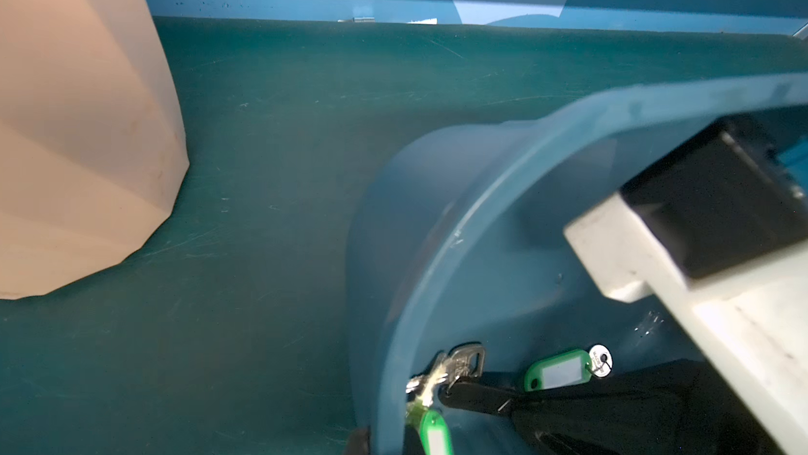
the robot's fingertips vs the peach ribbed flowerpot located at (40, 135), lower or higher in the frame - lower
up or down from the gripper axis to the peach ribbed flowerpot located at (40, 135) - up
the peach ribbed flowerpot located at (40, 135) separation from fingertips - 140 millimetres
